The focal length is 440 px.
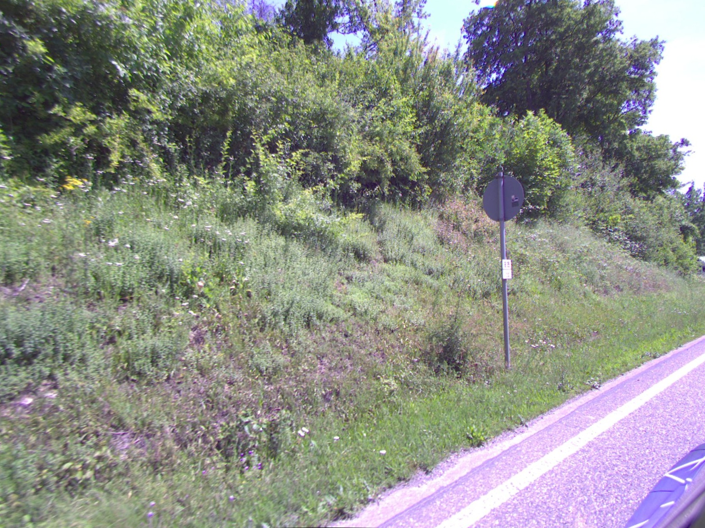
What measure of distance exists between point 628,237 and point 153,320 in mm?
23081

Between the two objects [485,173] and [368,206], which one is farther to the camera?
[485,173]

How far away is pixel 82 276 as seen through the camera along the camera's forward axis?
4060 millimetres

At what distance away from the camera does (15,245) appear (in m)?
3.90

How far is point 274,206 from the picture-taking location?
6444mm

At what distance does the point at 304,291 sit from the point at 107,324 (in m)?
2.18

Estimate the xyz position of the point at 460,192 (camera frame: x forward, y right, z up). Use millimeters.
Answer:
(12092, 2920, 1866)

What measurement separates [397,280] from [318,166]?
2.70m

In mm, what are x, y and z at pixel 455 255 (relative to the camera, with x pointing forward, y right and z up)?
(8631, 1984, 164)

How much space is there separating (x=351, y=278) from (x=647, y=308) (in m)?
9.13

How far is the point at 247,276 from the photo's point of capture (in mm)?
4966

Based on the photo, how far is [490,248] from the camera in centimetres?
986

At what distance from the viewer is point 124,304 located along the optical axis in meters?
4.10

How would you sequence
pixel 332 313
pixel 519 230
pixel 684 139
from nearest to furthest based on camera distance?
pixel 332 313
pixel 519 230
pixel 684 139

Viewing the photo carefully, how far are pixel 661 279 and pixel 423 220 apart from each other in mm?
12417

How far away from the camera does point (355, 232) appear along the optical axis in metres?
7.45

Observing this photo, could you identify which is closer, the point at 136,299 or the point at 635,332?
the point at 136,299

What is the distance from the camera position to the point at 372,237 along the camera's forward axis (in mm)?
7417

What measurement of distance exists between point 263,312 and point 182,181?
2559 millimetres

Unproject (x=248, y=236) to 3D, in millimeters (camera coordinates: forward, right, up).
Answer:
(5660, -1372, 354)

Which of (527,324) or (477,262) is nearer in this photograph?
(527,324)

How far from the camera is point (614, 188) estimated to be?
70.3 feet

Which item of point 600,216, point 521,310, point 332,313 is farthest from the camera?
point 600,216
